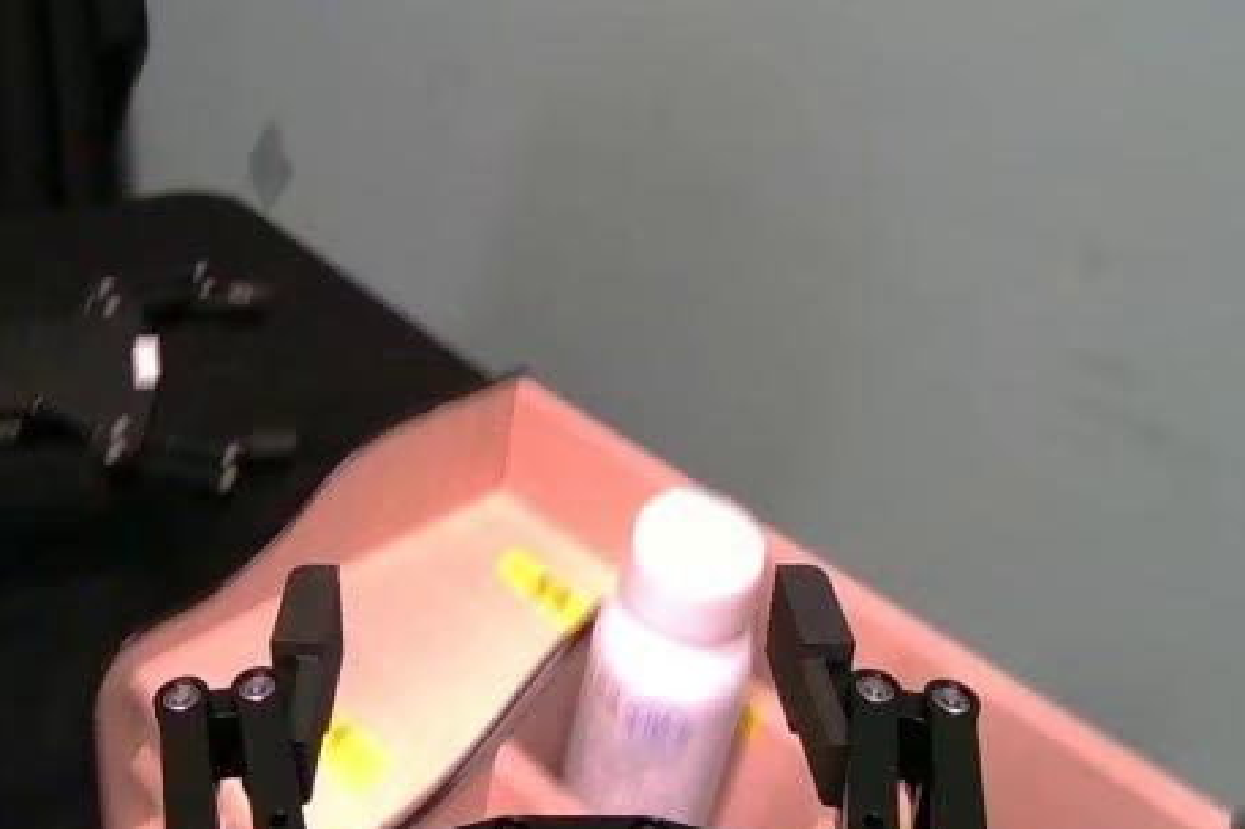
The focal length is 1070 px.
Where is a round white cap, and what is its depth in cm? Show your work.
Location: (697, 558)
Endpoints: (677, 636), (714, 494)
Span in the image = sqrt((714 - 677)**2 + (636 - 494)**2) = 147 px
Actual span ~ 3.8 cm
Depth = focal length * actual span / span in the image = 1070 * 3.8 / 147 = 27.7 cm
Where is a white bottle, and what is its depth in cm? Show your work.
Location: (672, 653)
Endpoints: (594, 639), (748, 673)
Span in the image = sqrt((748 - 594)**2 + (673 - 639)**2) = 158 px
Actual span ~ 4.1 cm
Depth = focal length * actual span / span in the image = 1070 * 4.1 / 158 = 27.8 cm
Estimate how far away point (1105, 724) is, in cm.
46.1
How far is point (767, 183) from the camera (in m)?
0.53
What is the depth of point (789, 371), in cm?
54.4
